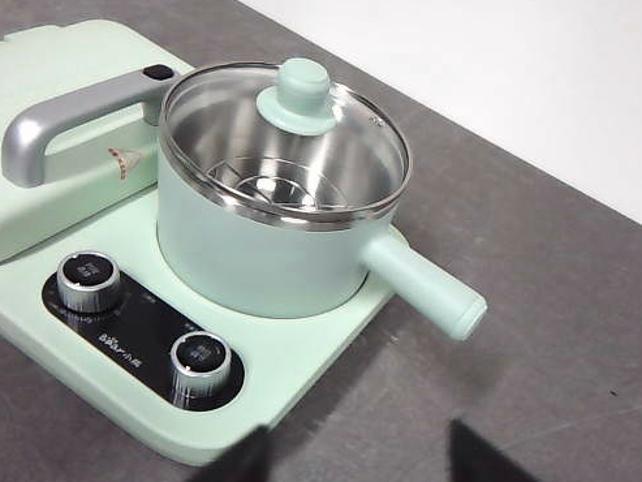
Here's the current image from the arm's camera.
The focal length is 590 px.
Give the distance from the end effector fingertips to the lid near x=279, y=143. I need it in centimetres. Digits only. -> 29.6
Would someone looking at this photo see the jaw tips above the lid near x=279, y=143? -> no
